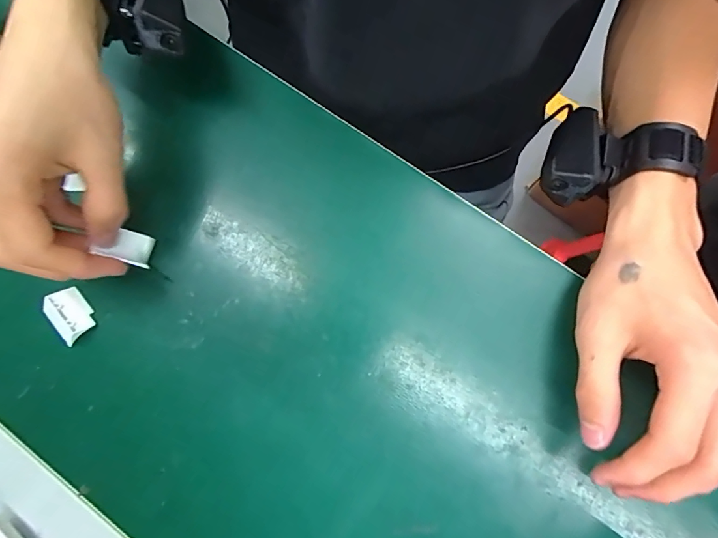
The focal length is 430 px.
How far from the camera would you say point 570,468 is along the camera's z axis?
0.263m

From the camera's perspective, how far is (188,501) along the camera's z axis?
26.9 cm

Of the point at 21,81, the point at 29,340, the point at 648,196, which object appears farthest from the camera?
the point at 29,340

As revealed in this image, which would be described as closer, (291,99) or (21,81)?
(21,81)

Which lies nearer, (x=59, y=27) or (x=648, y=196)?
(x=59, y=27)

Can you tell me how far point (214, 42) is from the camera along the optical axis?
11.85 inches

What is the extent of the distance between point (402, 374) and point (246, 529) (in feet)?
0.440

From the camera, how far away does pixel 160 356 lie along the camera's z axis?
0.285 metres

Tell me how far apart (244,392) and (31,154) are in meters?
0.177

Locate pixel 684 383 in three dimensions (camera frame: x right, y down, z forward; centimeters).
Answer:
(15.4, 5.5, 20.5)

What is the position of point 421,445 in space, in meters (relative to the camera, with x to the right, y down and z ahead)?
(0.039, 0.110, 0.267)

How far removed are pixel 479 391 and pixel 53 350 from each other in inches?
11.12

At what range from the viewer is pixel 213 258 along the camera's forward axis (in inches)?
11.59

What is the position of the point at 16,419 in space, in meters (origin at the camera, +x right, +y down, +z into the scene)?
(-0.222, 0.097, 0.278)

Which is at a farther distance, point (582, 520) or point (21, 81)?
point (582, 520)

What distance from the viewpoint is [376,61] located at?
28.4cm

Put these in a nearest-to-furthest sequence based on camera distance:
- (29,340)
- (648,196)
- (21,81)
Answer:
1. (21,81)
2. (648,196)
3. (29,340)

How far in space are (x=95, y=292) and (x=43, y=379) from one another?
0.065 metres

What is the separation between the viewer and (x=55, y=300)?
0.916 ft

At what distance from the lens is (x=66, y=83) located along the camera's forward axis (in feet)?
0.729

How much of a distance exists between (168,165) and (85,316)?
11.8 cm

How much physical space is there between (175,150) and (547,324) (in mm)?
285

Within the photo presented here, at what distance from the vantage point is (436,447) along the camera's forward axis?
267mm
